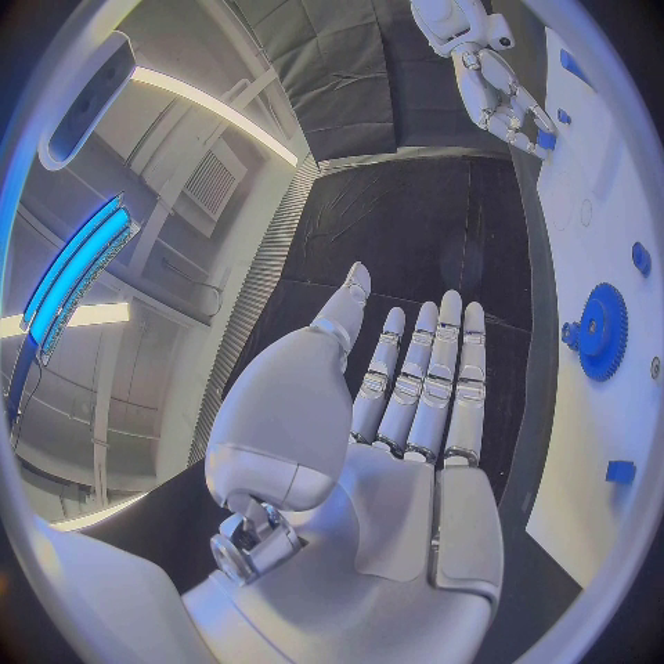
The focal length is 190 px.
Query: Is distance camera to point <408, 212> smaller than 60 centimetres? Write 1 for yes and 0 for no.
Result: 0
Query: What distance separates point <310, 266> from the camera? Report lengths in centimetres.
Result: Roughly 103.0 centimetres.
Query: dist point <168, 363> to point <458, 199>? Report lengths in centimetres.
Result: Roughly 241.7 centimetres.
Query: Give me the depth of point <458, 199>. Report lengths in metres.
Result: Roughly 0.671 metres.
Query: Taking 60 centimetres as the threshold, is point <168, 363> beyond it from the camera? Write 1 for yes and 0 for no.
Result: 1
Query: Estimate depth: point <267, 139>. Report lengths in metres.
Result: Roughly 1.288 metres.
